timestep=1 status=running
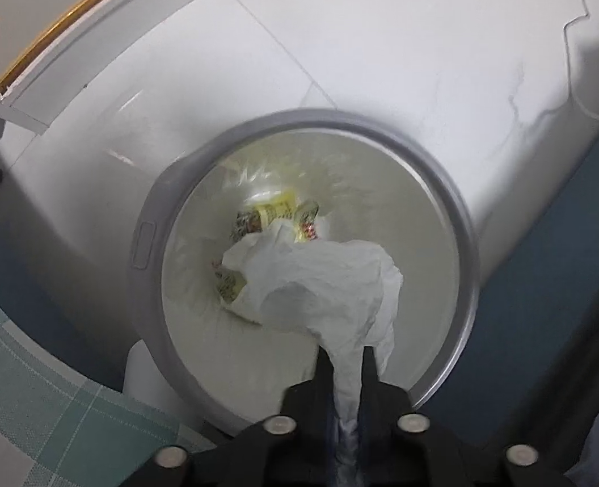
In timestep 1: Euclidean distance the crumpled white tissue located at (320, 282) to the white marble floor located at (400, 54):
44.5 cm
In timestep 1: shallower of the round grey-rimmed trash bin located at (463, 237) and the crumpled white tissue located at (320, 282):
the crumpled white tissue
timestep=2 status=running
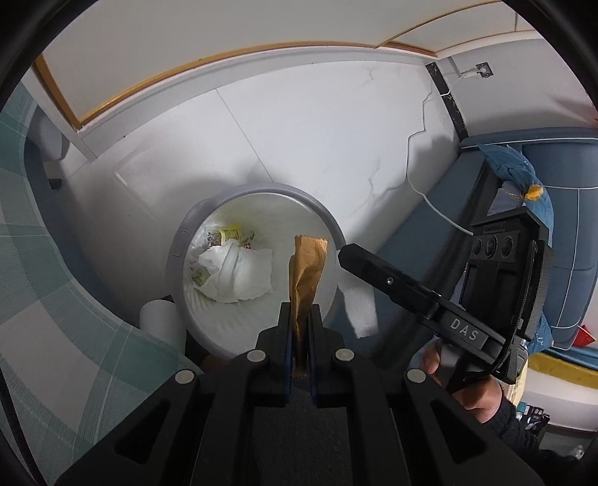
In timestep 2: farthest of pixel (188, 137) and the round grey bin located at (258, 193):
pixel (188, 137)
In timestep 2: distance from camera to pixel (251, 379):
6.8 cm
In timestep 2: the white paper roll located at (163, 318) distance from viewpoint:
25.9 cm
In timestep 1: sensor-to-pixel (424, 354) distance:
21.9 cm
